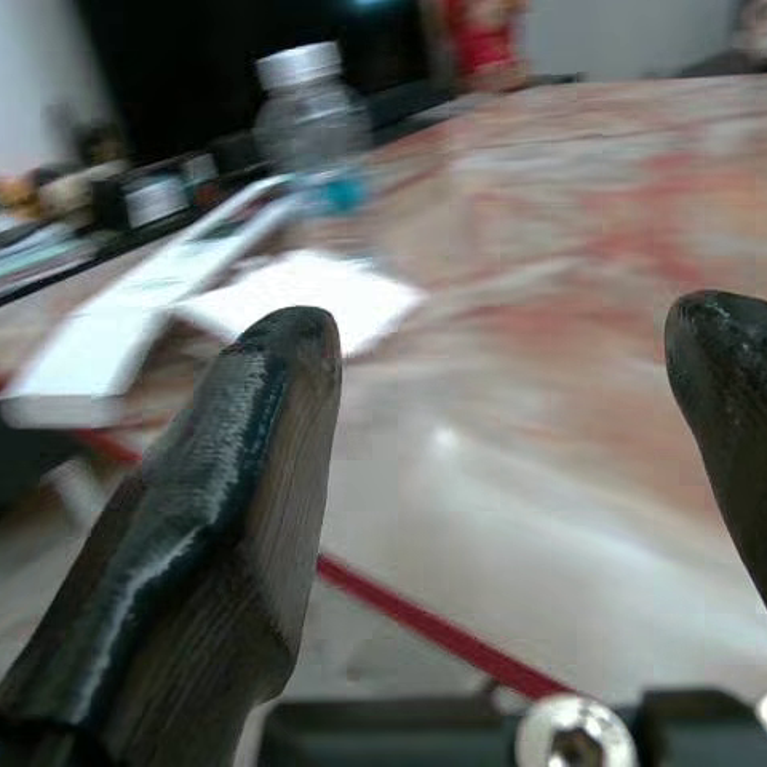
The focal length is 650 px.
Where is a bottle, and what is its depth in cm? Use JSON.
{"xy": [312, 131], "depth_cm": 38.3}
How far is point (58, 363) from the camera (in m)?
0.31
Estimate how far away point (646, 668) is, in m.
0.17
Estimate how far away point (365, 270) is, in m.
0.43
